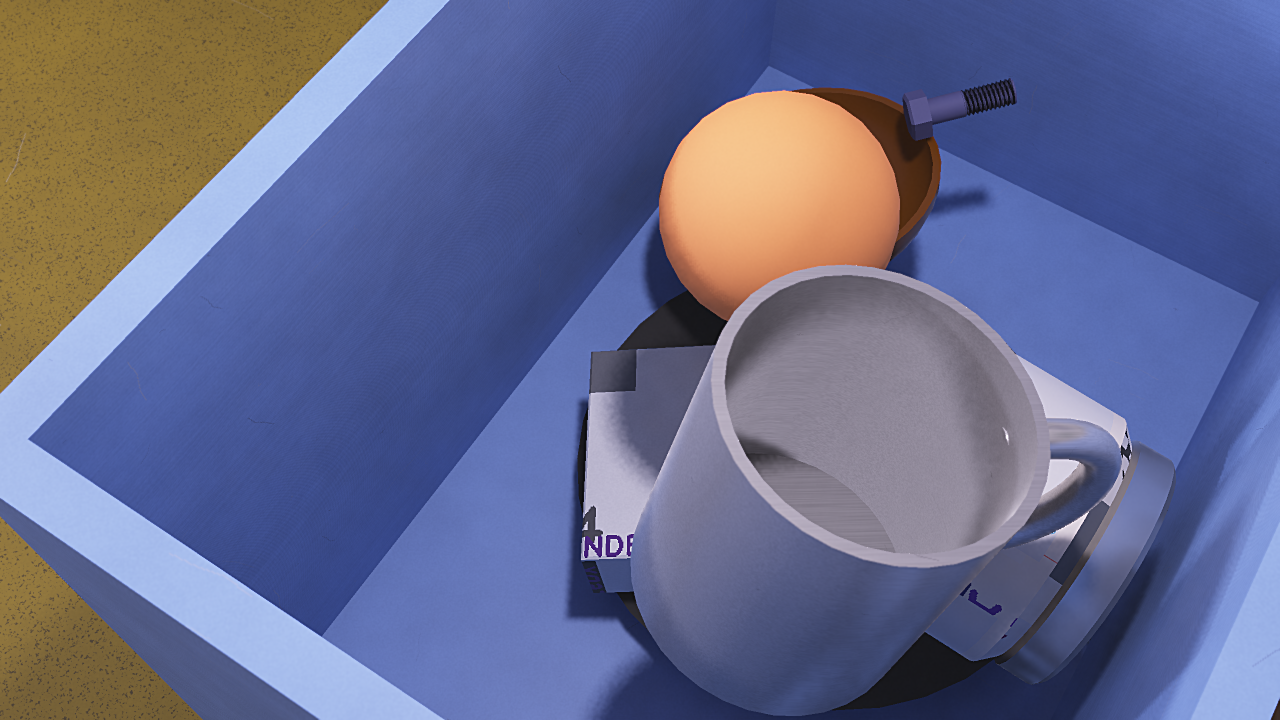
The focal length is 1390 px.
Tell me the distance from the camera to the ball at (x=775, y=197). Measure in cm. No need to be exact. Digits only.
Answer: 36
How far away does the bolt at (x=953, y=105) sit from the point where this was shot (cm)? No need to be exact. Digits only.
Answer: 50
How far off is the mug at (x=862, y=460) from whoever took this picture (cm)? No need to be exact. Digits only.
Answer: 38
between pixel (x=664, y=611) and pixel (x=1255, y=81) which is further from camera
Answer: pixel (x=1255, y=81)
